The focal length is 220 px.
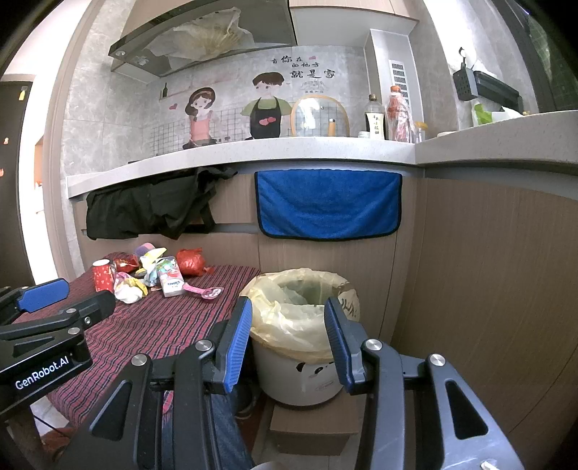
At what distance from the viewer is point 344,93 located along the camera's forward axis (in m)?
0.899

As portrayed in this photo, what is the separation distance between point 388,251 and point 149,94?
1.614 m

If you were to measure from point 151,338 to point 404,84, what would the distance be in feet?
3.904

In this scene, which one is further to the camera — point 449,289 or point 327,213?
point 327,213

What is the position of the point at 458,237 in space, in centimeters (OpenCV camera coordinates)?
(31.0, -1.3, 31.6)

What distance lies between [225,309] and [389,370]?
15.24 inches

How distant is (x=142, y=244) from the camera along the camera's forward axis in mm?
608

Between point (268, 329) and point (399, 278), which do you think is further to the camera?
point (399, 278)

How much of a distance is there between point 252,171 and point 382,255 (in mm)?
396

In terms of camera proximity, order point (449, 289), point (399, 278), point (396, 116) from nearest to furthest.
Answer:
point (449, 289)
point (399, 278)
point (396, 116)

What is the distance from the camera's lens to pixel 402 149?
0.440 m

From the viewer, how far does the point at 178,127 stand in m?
1.054

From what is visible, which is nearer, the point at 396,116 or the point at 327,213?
the point at 327,213

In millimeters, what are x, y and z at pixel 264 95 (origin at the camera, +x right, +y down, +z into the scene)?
(-118, -767, 955)

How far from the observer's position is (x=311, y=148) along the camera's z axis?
1.553 ft

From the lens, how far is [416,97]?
2.255ft

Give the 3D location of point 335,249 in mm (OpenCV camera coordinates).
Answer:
(121, 12, 558)

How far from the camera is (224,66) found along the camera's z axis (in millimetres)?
917

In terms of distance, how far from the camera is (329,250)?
22.06 inches

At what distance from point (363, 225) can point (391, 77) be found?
2.445 ft

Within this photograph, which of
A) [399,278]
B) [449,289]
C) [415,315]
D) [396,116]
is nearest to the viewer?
[449,289]

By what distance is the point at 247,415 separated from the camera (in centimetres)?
43.0

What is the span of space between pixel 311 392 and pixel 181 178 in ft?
2.026
